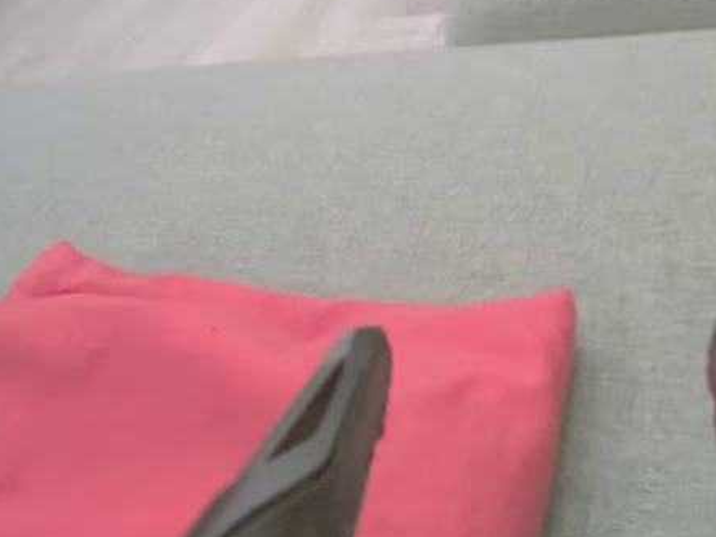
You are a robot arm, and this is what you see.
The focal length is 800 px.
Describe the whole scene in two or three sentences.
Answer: A pinkish-red cloth lies on a grey-green, fabric-like surface. A dark gripper finger reaches in from the bottom, over the cloth. A pale area is visible in the background at the top left.
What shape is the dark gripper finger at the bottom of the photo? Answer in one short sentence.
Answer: It is long and narrow, tapering towards a blunt tip.
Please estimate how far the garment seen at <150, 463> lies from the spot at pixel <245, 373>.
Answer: Approximately 35 mm
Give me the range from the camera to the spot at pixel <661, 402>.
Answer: Approximately 201 mm
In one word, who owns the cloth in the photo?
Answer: Unknown
